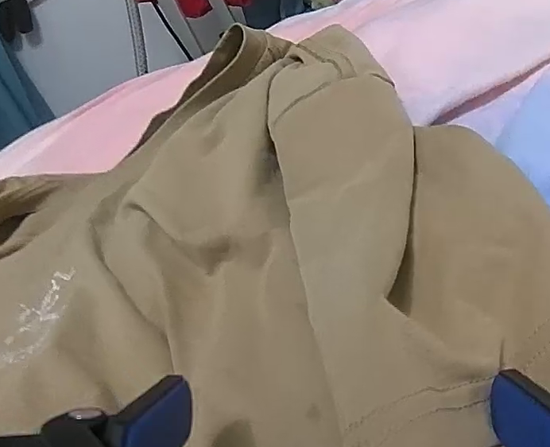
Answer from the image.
Question: So how far away from us is the point at (x=313, y=67) in this picture? Tell me briefly.
Answer: Roughly 12.2 inches.

Question: What's the camera's distance to the point at (x=477, y=87)? Answer in a sentence.
Answer: The camera is 11.3 inches from the point at (x=477, y=87).

Question: What's the distance to the point at (x=284, y=433) from the camera position? Answer in a sentence.
Answer: I'd say 6.5 inches.

